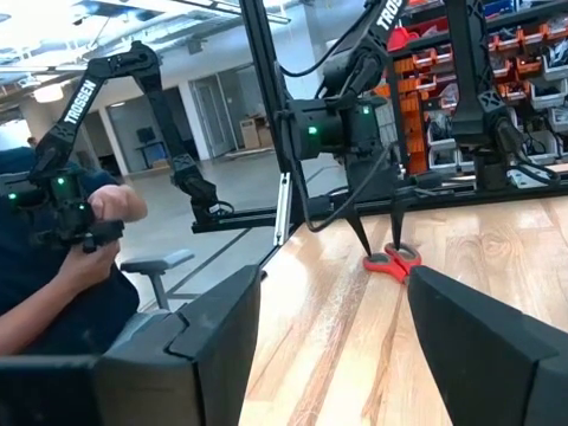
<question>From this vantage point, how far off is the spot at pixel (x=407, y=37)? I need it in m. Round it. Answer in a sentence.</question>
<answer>The spot at pixel (x=407, y=37) lies at roughly 2.30 m from the camera.</answer>
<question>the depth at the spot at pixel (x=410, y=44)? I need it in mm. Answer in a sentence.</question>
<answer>In camera coordinates, the spot at pixel (x=410, y=44) has a depth of 2280 mm.</answer>
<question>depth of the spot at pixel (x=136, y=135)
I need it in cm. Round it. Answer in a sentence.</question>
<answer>Seen from the camera, the spot at pixel (x=136, y=135) lies at a depth of 461 cm.</answer>
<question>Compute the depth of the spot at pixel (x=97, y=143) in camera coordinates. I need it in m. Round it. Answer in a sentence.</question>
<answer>From where the picture was taken, the spot at pixel (x=97, y=143) is about 4.55 m away.</answer>
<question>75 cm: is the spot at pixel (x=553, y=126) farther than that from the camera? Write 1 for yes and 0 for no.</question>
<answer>1</answer>
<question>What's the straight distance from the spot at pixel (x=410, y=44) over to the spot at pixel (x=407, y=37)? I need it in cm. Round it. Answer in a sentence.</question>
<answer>The spot at pixel (x=410, y=44) and the spot at pixel (x=407, y=37) are 6 cm apart.</answer>
